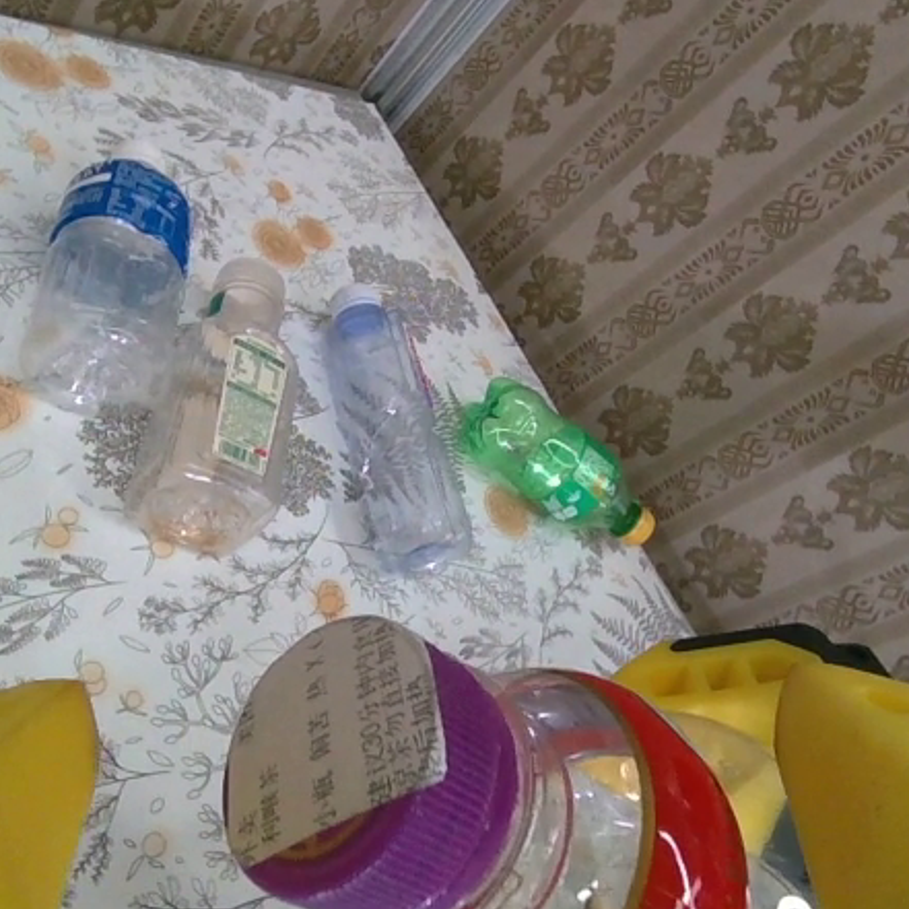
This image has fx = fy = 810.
[request] If columns are counted from the image's right edge, is the white cap at 355,293's column number minus the blue-labelled bottle at 99,339's positive or negative?
[reply] negative
[request] Suppose the blue-labelled bottle at 99,339 and the white cap at 355,293 swapped spots. In the image, which side of the blue-labelled bottle at 99,339 would the white cap at 355,293 then be on: right or left?
[reply] left
